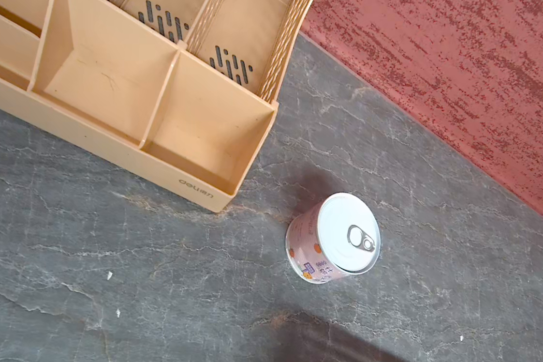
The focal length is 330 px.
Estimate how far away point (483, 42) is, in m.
0.424
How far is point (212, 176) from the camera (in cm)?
31.9
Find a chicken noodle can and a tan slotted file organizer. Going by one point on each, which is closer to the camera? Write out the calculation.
Chicken noodle can: pixel (332, 237), depth ≈ 30.2 cm
Tan slotted file organizer: pixel (132, 50), depth ≈ 24.7 cm
Comparison: 24.7 < 30.2
Closer: tan slotted file organizer
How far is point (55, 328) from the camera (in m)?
0.240
